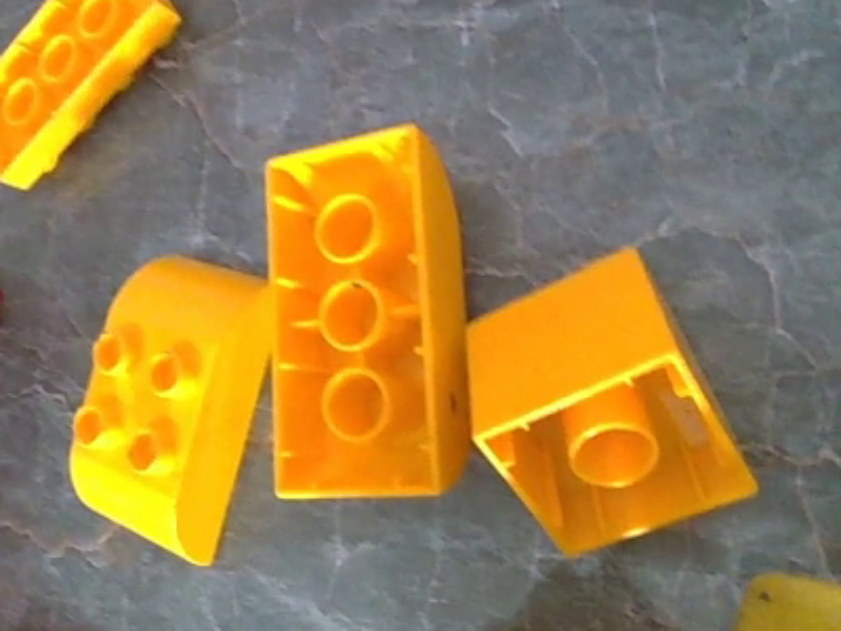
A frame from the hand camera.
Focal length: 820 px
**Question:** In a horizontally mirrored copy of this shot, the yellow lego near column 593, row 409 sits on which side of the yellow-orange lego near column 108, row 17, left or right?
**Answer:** Left

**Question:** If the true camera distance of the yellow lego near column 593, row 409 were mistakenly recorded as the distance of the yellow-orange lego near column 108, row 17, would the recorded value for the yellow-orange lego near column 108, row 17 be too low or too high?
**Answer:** Too low

